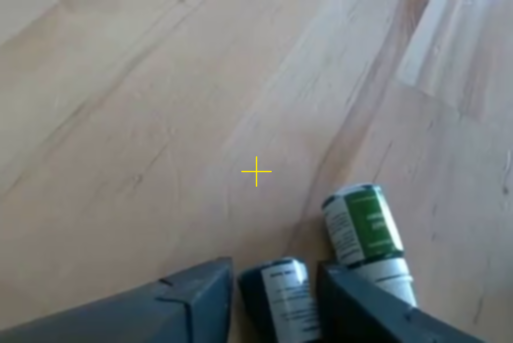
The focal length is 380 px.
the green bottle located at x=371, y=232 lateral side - Right
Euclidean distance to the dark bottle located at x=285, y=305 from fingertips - 1.8 cm
